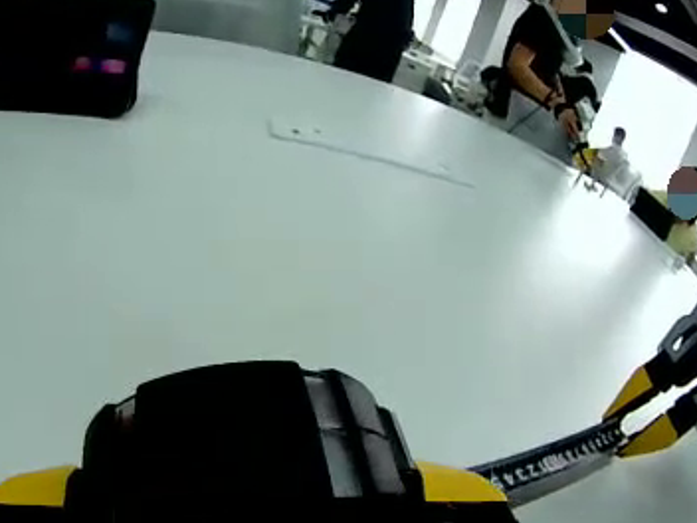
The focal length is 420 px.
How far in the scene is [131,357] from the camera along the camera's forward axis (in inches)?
6.62

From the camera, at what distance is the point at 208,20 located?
0.932 m

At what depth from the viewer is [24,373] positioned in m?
0.135

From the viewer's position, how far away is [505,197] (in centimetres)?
62.0

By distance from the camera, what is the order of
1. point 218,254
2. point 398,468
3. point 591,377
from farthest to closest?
1. point 591,377
2. point 218,254
3. point 398,468

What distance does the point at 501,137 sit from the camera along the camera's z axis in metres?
1.185

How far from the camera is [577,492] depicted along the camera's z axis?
0.673 feet

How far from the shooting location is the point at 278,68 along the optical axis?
2.586 ft

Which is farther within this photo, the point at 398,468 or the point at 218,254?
the point at 218,254

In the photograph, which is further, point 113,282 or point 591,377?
point 591,377

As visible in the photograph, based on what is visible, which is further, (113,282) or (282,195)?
(282,195)

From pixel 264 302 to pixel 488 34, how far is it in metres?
6.519

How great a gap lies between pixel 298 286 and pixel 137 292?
0.316 ft

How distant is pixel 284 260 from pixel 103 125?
23.8 cm

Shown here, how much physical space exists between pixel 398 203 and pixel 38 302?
33.6cm

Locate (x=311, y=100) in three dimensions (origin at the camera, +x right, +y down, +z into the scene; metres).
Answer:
(-0.050, -0.259, 0.641)

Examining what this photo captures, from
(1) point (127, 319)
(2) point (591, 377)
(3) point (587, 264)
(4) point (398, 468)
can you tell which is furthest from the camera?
(3) point (587, 264)

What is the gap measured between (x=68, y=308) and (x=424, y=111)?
91.8 cm

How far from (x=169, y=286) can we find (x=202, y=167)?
15.4 centimetres

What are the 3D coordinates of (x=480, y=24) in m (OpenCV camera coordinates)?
(2.174, -3.515, 5.439)

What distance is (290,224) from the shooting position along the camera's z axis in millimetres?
310

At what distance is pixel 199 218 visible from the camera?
0.272 metres

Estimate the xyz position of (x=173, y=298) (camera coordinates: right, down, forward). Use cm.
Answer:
(-9.2, 1.9, 20.7)
